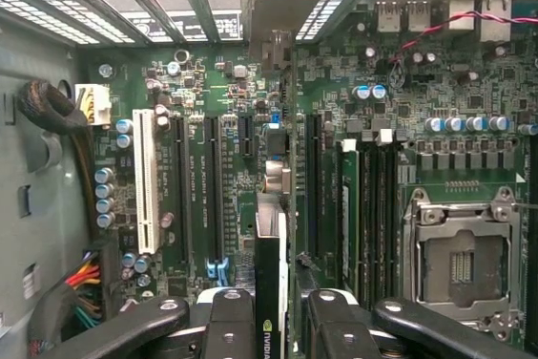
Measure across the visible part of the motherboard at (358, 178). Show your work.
True span ≈ 27.2 cm
Endpoints: (96, 180), (529, 178)
Span in pixels = sqrt((529 - 96)^2 + (180 - 178)^2) = 433 px
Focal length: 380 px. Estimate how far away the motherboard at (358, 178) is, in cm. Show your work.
Distance = focal length * true span / span in pixels = 380 * 27.2 / 433 = 23.9 cm
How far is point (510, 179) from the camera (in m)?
0.24
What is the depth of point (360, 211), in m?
0.23
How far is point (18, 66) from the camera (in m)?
0.17
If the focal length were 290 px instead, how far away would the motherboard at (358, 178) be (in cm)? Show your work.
Distance = focal length * true span / span in pixels = 290 * 27.2 / 433 = 18.2 cm
